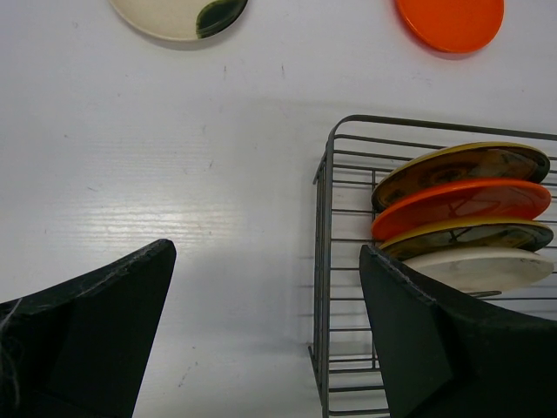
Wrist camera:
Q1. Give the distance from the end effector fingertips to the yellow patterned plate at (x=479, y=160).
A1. 20.7 centimeters

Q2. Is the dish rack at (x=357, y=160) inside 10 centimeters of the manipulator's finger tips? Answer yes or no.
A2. No

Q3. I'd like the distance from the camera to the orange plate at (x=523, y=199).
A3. 26.9 centimeters

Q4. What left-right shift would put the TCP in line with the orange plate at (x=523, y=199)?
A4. Right: 20.0 centimeters

